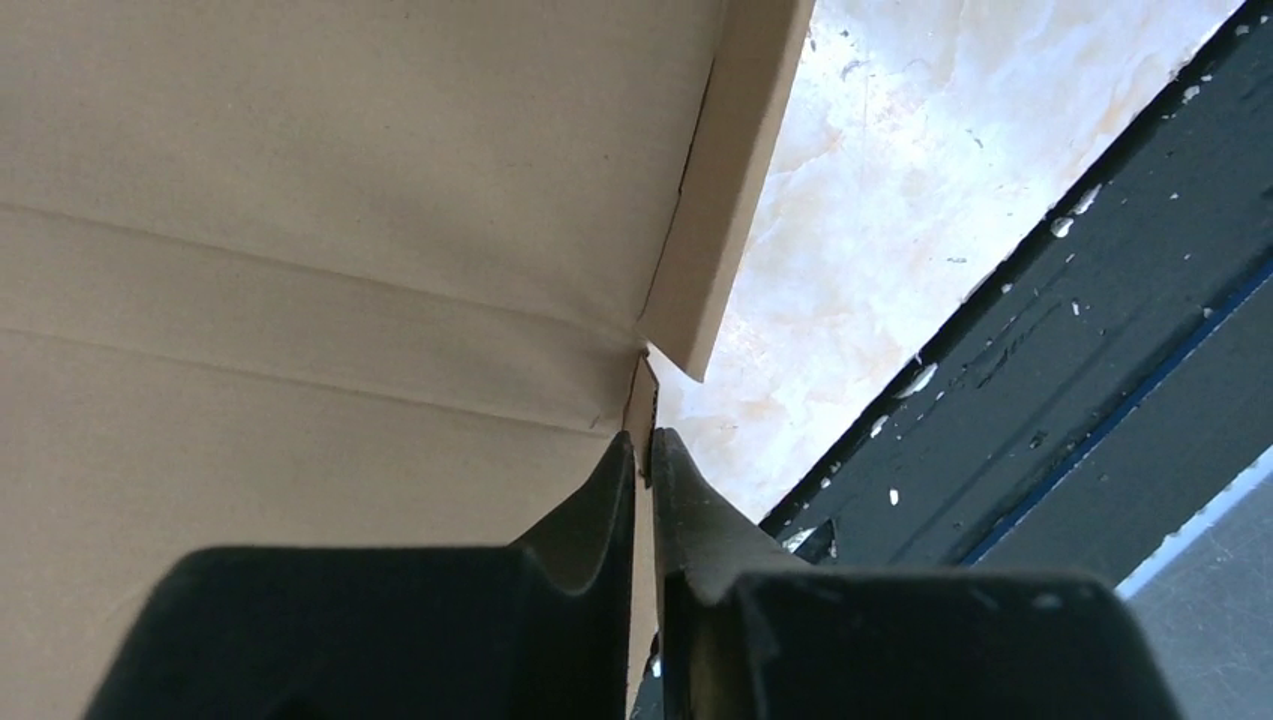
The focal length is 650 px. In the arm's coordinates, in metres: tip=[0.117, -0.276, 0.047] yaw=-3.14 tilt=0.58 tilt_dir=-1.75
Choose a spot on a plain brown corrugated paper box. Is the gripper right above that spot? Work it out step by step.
Plain brown corrugated paper box: at (343, 194)
Going straight down, the gripper lands at: (634, 399)
Error right in the picture ~ -0.071 m
Error up in the picture ~ 0.054 m
Picture right, in the arm's axes = (cos(yaw), sin(yaw)) = (cos(-3.14), sin(-3.14)) = (-1.000, -0.002)
Picture up, in the arm's axes = (-sin(yaw), cos(yaw)) = (0.002, -1.000)
Move = error right * picture right + error up * picture up = -0.071 * (-1.000, -0.002) + 0.054 * (0.002, -1.000) = (0.071, -0.054) m
New position = tip + move = (0.117, -0.276) + (0.071, -0.054) = (0.188, -0.330) m
Length of the move = sqrt(0.071**2 + (-0.054)**2) = 0.089 m
Lined up (within 0.02 m)? 0.089 >= 0.02, so no
